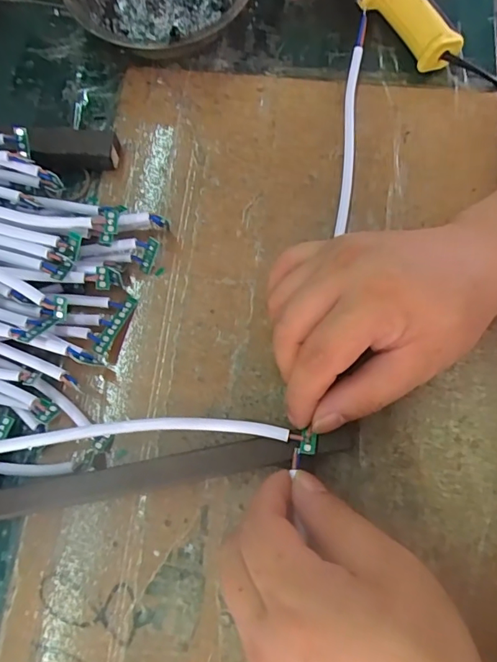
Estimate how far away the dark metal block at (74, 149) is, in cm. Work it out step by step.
Edge pixels: (30, 149), (121, 149)
True size: about 5.9 cm
Size in pixels = 121 - 30 = 91 px
Focal length: about 490 px
Depth = focal length * true size / size in pixels = 490 * 5.9 / 91 = 31.8 cm
